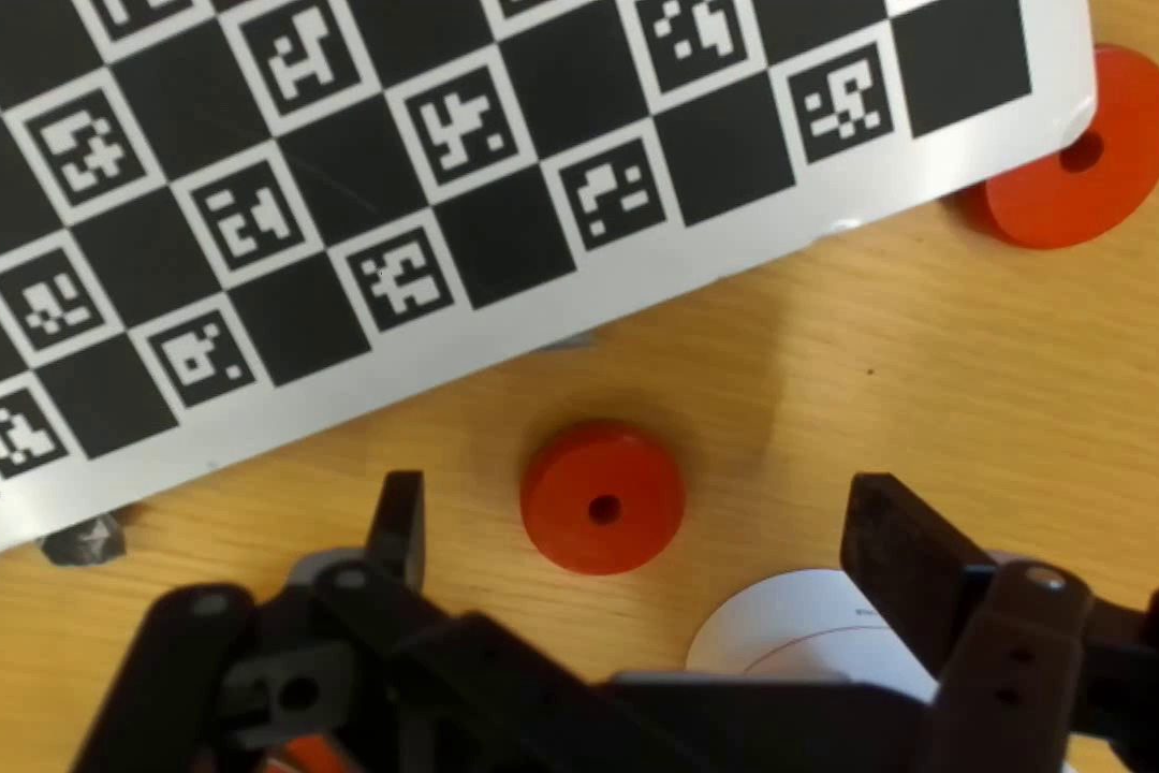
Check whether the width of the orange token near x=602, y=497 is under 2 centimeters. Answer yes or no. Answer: no
